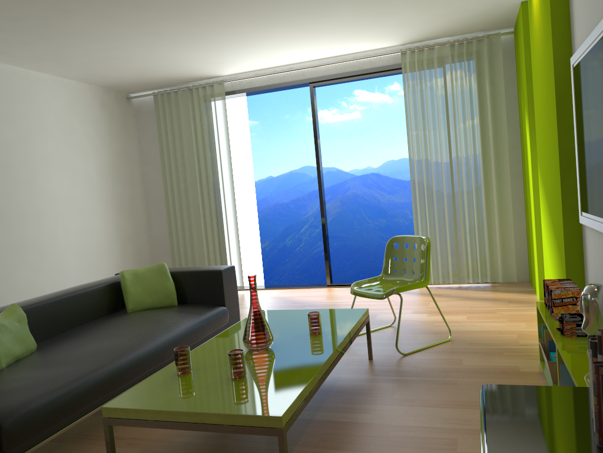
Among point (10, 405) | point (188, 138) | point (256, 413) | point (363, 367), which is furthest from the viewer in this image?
point (188, 138)

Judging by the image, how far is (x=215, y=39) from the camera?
4.81 meters

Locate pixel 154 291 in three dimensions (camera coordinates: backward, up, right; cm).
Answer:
(-403, -50, -113)

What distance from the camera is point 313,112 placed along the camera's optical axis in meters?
6.17

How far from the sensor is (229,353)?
7.89 feet

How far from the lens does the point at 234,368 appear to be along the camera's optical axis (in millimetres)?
2361

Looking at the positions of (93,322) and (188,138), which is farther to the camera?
(188,138)

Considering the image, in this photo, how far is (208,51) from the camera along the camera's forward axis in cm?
519

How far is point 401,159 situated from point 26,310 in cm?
982

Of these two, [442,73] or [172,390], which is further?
[442,73]

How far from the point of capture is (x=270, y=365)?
2510 mm

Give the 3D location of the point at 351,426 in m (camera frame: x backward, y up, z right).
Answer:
(-2.56, -0.98, 0.25)

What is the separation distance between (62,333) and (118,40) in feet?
8.54

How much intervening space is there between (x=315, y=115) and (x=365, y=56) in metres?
0.88

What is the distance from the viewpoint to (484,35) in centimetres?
535

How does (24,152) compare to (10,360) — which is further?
(24,152)

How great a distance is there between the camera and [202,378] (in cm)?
242

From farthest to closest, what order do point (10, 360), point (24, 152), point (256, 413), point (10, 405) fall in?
point (24, 152) > point (10, 360) > point (10, 405) > point (256, 413)

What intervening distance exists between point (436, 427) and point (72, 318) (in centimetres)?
249

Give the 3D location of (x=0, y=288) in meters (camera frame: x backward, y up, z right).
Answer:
(-4.78, -0.56, -2.76)

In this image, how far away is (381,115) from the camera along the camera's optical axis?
1200cm

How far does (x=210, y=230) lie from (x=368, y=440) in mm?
4502

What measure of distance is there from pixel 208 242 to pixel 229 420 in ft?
15.3
